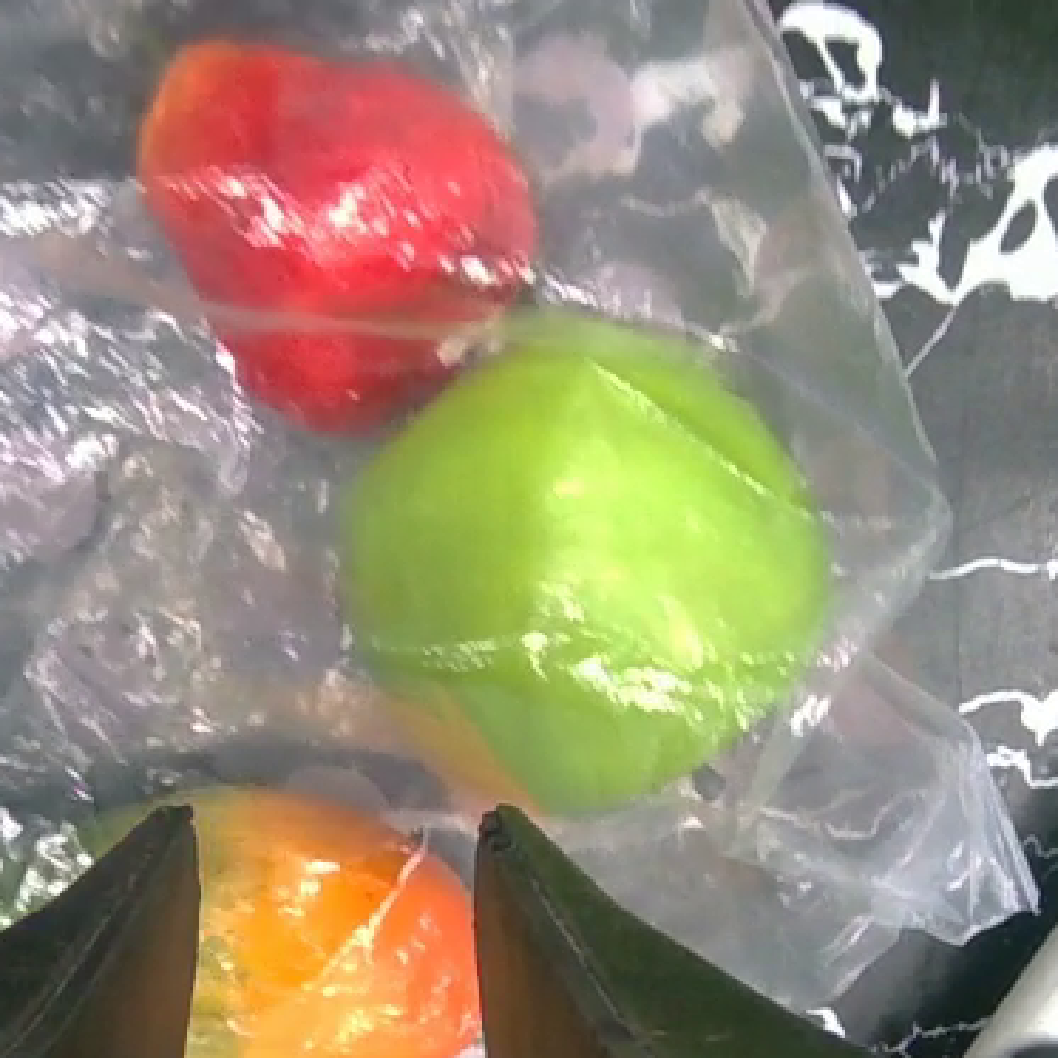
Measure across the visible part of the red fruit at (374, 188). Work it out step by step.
Real size: about 5.5 cm
Edges: (193, 284), (492, 127)
Size in the image = sqrt((492 - 193)^2 + (284 - 127)^2) = 338 px
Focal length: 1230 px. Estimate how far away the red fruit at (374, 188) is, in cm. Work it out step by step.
Distance = focal length * real size / size in the image = 1230 * 5.5 / 338 = 20.0 cm
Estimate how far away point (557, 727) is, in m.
0.181
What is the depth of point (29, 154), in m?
0.245
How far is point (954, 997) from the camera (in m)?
0.254
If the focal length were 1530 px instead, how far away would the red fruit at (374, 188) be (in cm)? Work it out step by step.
Distance = focal length * real size / size in the image = 1530 * 5.5 / 338 = 24.9 cm
